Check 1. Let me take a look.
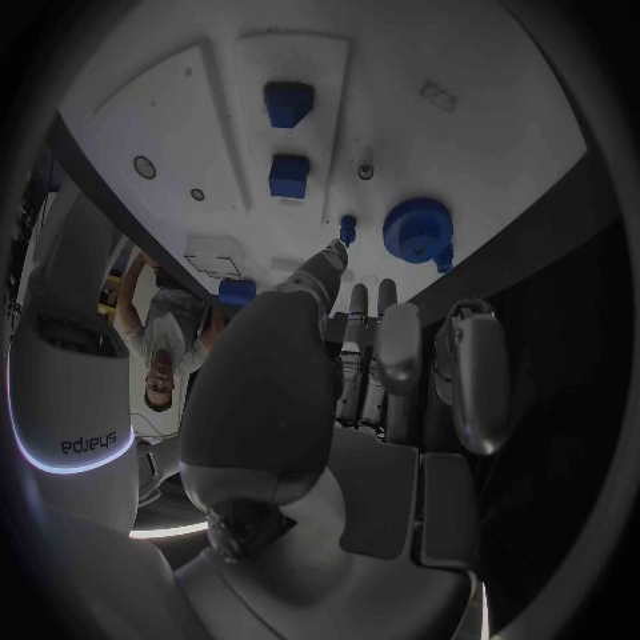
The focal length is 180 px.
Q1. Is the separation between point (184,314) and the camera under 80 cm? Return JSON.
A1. {"answer": false}

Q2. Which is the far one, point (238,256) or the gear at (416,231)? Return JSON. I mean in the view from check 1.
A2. {"answer": "point (238,256)"}

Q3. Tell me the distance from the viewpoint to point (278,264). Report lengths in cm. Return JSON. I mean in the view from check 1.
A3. {"answer_cm": 21.3}

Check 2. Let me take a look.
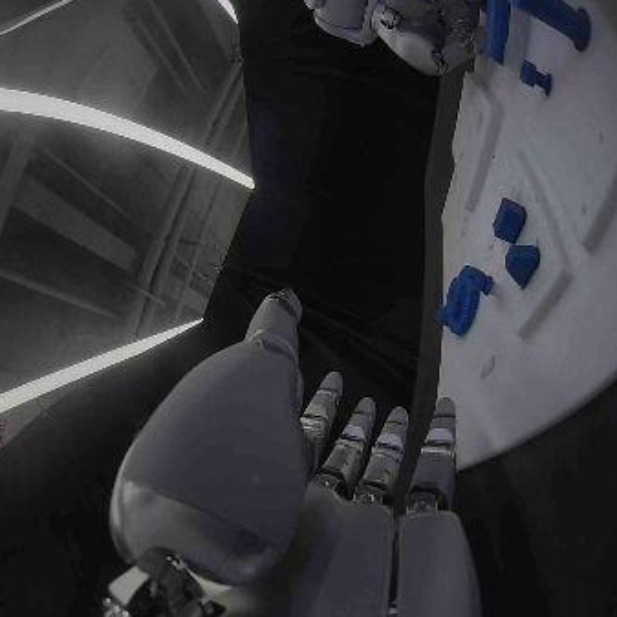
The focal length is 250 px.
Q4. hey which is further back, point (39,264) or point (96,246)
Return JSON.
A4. {"answer": "point (96,246)"}

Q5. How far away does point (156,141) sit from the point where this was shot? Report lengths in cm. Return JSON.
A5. {"answer_cm": 148.4}

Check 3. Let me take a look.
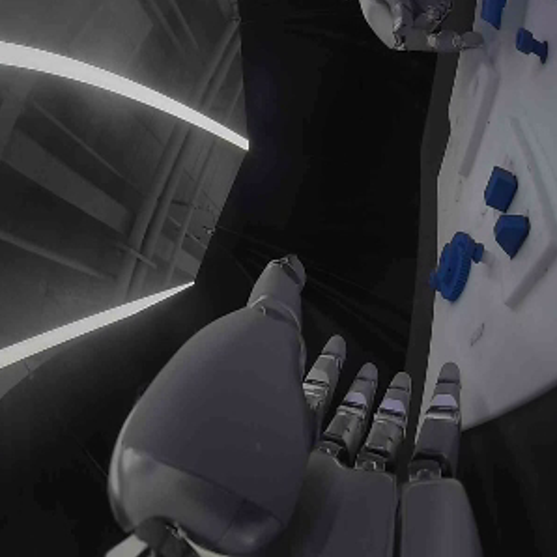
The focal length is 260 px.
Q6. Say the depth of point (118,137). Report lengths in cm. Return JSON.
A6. {"answer_cm": 208.8}

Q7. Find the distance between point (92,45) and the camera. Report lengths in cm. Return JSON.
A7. {"answer_cm": 159.7}

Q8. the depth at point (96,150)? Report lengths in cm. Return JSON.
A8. {"answer_cm": 191.6}

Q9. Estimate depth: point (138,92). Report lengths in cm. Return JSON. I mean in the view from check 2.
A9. {"answer_cm": 185.2}

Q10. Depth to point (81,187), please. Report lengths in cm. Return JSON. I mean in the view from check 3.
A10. {"answer_cm": 176.8}

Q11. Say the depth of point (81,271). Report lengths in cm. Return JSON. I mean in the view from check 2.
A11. {"answer_cm": 164.8}

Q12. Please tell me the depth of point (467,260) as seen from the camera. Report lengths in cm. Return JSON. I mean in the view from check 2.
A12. {"answer_cm": 23.9}

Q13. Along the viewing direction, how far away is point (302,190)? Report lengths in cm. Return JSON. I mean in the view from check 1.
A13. {"answer_cm": 9.5}

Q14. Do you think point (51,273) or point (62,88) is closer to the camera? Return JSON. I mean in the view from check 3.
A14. {"answer": "point (62,88)"}

